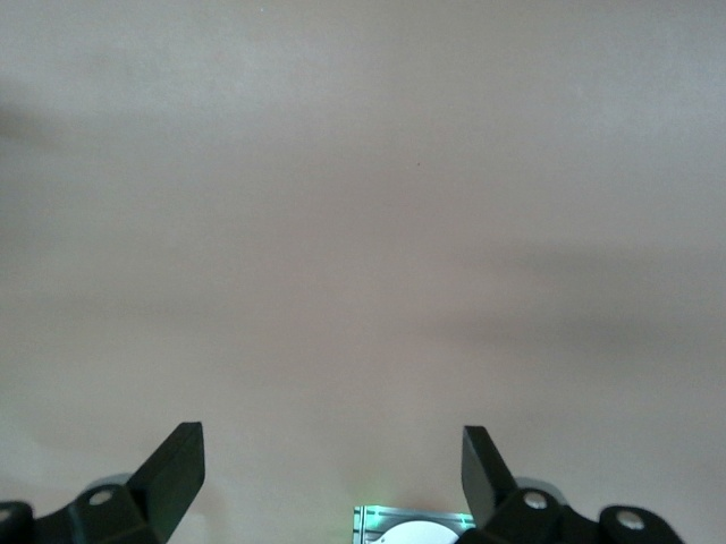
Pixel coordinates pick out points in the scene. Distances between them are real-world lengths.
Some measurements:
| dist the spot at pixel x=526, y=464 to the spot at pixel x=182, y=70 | 0.700 meters |
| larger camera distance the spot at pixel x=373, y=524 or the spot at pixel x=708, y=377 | The spot at pixel x=373, y=524 |
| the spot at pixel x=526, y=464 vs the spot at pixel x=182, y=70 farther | The spot at pixel x=526, y=464 |
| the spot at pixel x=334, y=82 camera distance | 0.502 meters |
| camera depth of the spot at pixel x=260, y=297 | 0.588 meters |
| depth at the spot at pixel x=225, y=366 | 0.623 meters |
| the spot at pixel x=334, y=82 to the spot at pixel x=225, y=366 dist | 0.407 meters |
